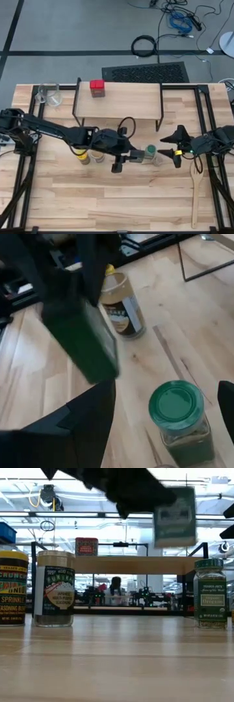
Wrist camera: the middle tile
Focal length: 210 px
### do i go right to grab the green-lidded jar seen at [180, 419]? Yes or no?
Yes

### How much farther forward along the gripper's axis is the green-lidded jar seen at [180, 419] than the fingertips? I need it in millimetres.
Ignoring sideways offset, the green-lidded jar seen at [180, 419] is ahead of the fingertips along the gripper's axis by 35 mm.

